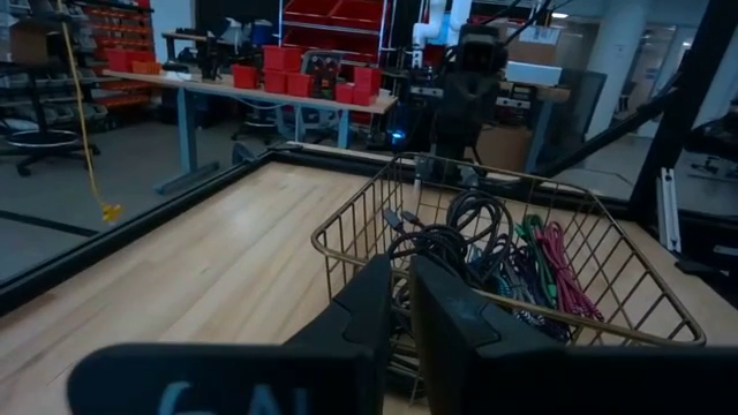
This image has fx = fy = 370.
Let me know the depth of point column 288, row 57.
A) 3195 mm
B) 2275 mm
B

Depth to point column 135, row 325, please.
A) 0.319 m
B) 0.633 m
A

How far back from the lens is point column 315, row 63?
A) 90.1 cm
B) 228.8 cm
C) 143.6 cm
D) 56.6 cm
B

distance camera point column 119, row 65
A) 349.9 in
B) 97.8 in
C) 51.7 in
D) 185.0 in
B

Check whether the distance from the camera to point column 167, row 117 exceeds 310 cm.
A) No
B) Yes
B

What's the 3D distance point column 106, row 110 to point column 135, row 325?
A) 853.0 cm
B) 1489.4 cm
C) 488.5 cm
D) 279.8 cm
C

